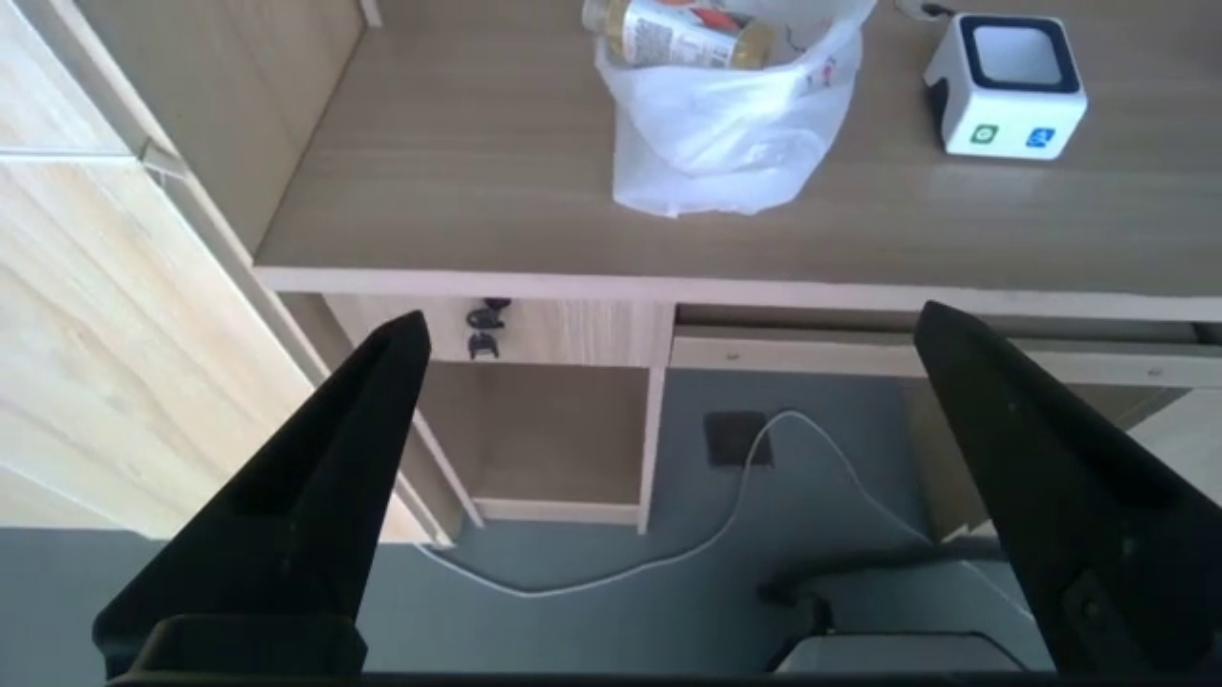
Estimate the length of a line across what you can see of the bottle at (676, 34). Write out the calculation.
True span: about 14.6 cm
Endpoints: (604, 34), (774, 34)
Span in the image = 774 - 604 = 170 px
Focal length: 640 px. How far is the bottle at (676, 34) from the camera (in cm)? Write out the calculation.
Distance from the camera = focal length * true span / span in the image = 640 * 14.6 / 170 = 55.0 cm
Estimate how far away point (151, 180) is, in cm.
37.8
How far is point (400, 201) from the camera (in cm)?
49.3
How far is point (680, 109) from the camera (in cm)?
40.7
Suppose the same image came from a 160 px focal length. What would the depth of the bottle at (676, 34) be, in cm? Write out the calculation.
Distance from the camera = focal length * true span / span in the image = 160 * 14.6 / 170 = 13.7 cm
